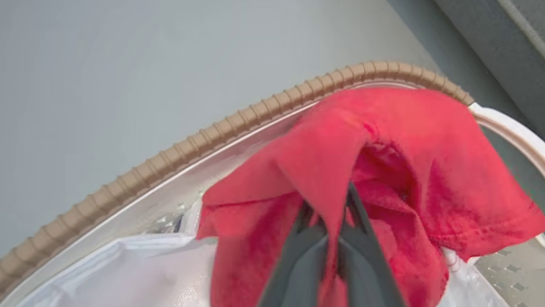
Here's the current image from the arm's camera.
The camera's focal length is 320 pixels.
Between the spot at pixel <118, 124> and the spot at pixel <332, 80>, the more distant from the lens is the spot at pixel <118, 124>.
In the depth comparison of the spot at pixel <515, 304> and the spot at pixel <81, 188>, the closer one is the spot at pixel <515, 304>.
In this image, the depth of the spot at pixel <163, 106> is roughly 29.8 centimetres.
